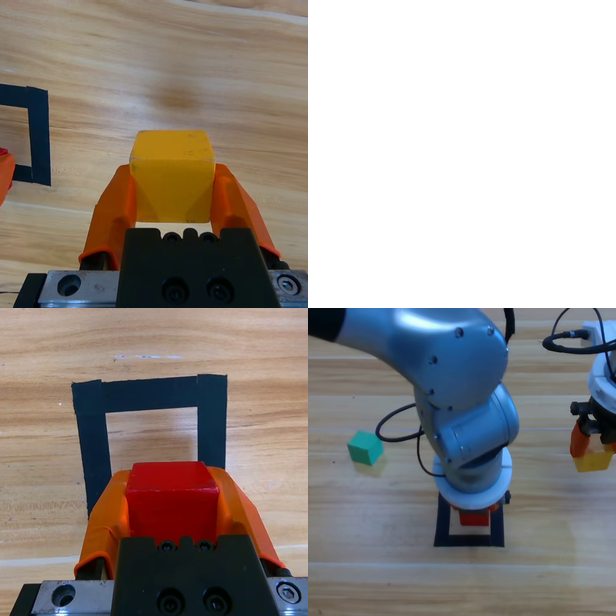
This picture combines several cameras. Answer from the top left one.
What's the camera depth reading for the yellow block at (173, 174)? In mm, please. -> About 124 millimetres.
What's the camera depth reading for the spot at (251, 195)? In mm, please. -> About 266 millimetres.
What's the camera depth reading for the spot at (0, 249)? In mm, please. -> About 315 millimetres.
What's the camera depth reading for the spot at (32, 177)? In mm, please. -> About 272 millimetres.
